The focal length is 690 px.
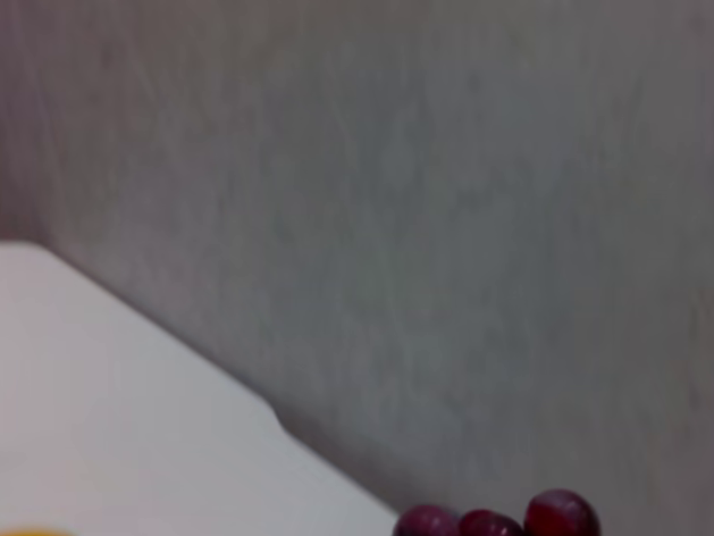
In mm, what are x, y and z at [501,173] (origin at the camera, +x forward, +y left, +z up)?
(555, -116, 77)

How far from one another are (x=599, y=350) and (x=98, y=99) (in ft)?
2.11

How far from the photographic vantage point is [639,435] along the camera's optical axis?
508 mm

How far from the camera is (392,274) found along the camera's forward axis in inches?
24.27

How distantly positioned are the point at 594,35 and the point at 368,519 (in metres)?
0.42

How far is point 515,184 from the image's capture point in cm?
54.9

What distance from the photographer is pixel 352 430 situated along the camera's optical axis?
0.65 meters

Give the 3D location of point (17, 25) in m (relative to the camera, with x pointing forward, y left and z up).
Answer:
(0.912, 0.443, 0.317)

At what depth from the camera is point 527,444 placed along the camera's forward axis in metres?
0.56

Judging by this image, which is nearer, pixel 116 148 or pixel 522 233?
pixel 522 233

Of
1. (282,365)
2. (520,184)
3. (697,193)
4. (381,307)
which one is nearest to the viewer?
(697,193)

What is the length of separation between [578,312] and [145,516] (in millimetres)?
348

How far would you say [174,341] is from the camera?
76.7 cm

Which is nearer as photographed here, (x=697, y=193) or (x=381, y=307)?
(x=697, y=193)

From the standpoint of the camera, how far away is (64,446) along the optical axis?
1.720 feet

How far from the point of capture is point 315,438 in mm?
676

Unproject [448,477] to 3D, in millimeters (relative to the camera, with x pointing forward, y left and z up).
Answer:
(596, -80, -181)

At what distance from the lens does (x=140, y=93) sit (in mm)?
794

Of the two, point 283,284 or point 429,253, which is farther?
point 283,284

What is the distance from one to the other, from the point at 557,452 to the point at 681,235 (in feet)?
0.62

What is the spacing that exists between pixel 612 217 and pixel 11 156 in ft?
2.59

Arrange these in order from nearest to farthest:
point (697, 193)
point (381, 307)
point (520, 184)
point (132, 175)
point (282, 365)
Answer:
point (697, 193) < point (520, 184) < point (381, 307) < point (282, 365) < point (132, 175)

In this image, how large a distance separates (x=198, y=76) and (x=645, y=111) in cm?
45.9
